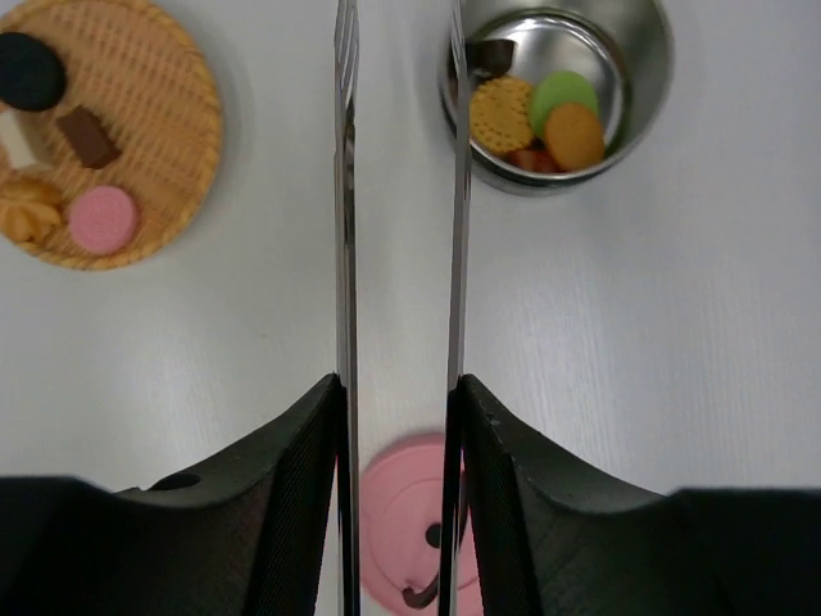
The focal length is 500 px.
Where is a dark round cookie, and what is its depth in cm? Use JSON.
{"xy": [32, 71], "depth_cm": 31.3}
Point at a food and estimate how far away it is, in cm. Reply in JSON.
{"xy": [30, 202], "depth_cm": 31.4}
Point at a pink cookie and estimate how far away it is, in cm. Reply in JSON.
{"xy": [104, 214], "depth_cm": 31.7}
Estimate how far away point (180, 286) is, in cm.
33.7
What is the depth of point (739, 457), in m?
0.318
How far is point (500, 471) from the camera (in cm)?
8.1
